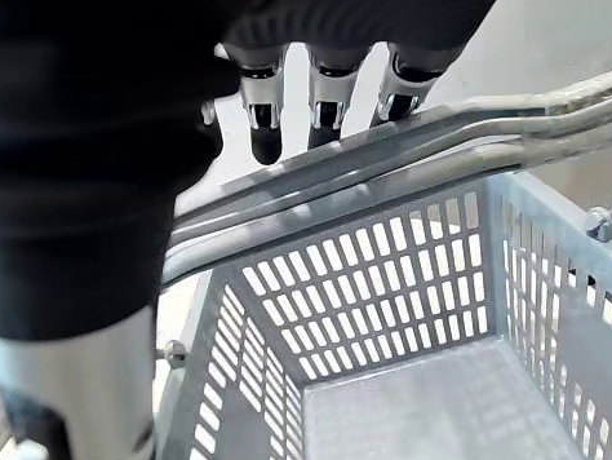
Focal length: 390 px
Between the handles near [483, 128] and the point at [532, 328], the one that comes first in depth is the handles near [483, 128].
Between the point at [515, 122] and the point at [174, 92], the one that comes first in depth is the point at [174, 92].
Between the point at [337, 439] and the point at [195, 176], the one that comes first in depth is the point at [195, 176].
Between the point at [415, 402] and the point at [35, 371], the one that comes first in depth is the point at [35, 371].
Measured point to point, the point at [195, 176] and the handles near [483, 128] are 86 mm apart.
